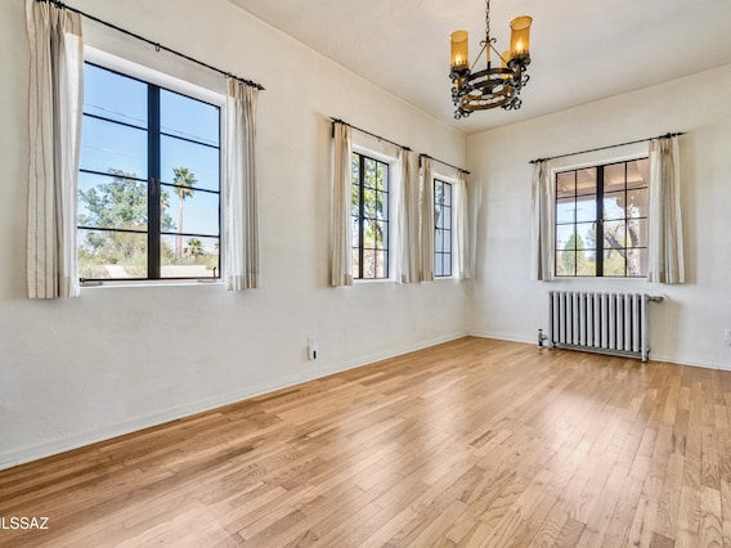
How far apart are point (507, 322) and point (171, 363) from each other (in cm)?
506

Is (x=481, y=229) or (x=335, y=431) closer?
(x=335, y=431)

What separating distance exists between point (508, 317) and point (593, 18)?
159 inches

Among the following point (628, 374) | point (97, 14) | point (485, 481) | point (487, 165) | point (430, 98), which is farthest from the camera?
point (487, 165)

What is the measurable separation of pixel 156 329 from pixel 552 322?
5165 millimetres

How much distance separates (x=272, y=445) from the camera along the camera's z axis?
2331 millimetres

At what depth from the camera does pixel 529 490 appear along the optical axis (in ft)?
6.26

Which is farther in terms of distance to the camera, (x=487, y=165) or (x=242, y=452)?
(x=487, y=165)

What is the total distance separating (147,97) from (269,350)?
2.36 meters

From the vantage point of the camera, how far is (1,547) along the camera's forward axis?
1434 millimetres

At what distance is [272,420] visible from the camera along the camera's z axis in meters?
2.73

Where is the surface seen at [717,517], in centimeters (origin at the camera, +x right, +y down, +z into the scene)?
(164, 114, 174)

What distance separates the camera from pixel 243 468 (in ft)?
6.74

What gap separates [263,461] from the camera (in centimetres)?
214

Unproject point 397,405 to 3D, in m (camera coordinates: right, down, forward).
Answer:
(0.26, 1.13, 3.06)

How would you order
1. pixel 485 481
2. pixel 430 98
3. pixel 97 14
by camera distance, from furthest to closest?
pixel 430 98 > pixel 97 14 > pixel 485 481

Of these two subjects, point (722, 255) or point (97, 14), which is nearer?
point (97, 14)

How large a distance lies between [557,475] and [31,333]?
3.23m

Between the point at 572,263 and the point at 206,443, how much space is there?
17.7ft

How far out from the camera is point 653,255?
470cm

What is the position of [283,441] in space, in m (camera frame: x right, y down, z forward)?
(-0.56, 1.14, 2.39)

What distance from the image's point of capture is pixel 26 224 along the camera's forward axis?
2.08 meters

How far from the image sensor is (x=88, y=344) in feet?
7.58
